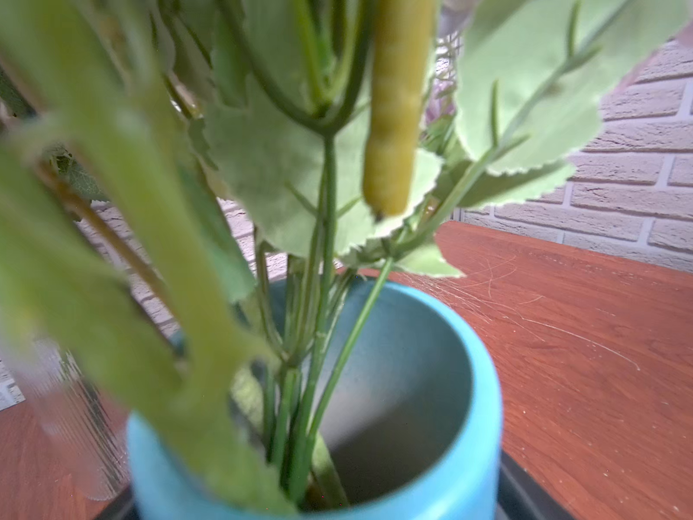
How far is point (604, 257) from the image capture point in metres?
0.530

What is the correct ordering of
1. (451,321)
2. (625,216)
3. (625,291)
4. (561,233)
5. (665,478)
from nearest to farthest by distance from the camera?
(451,321) → (665,478) → (625,291) → (625,216) → (561,233)

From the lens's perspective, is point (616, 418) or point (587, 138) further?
point (616, 418)

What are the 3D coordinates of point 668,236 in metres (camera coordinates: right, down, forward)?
(0.517, -0.035, 0.496)

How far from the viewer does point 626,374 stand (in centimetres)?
31.6

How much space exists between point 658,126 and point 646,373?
1.225 feet

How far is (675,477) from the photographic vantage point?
23.2cm

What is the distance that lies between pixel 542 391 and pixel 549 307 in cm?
15.8

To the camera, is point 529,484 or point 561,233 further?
point 561,233

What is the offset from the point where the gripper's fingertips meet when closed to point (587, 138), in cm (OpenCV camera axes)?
(6.5, -8.2, -1.6)

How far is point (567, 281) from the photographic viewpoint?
47.8 cm

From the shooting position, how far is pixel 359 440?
0.118m

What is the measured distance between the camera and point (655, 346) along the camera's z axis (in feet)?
1.135

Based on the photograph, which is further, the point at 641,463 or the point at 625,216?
the point at 625,216

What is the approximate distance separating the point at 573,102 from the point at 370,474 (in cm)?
9.6

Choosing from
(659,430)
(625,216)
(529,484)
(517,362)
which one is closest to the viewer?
(529,484)

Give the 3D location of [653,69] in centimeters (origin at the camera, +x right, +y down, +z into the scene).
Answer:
(45.1, -26.2, 46.2)

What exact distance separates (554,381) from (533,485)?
1.028ft

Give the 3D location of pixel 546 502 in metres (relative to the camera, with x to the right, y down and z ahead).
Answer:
(0.042, 0.048, 0.062)

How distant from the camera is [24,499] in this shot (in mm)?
248

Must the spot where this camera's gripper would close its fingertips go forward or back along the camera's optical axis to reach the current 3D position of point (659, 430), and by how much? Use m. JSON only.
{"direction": "forward", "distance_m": 0.170}

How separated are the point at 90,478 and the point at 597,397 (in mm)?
480

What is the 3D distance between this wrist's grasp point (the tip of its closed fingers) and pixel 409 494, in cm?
4.8

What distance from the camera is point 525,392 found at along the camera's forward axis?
30.6cm

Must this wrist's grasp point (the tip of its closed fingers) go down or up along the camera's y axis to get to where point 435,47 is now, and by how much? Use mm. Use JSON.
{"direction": "up", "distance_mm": 93}

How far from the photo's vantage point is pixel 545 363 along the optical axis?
0.337 m
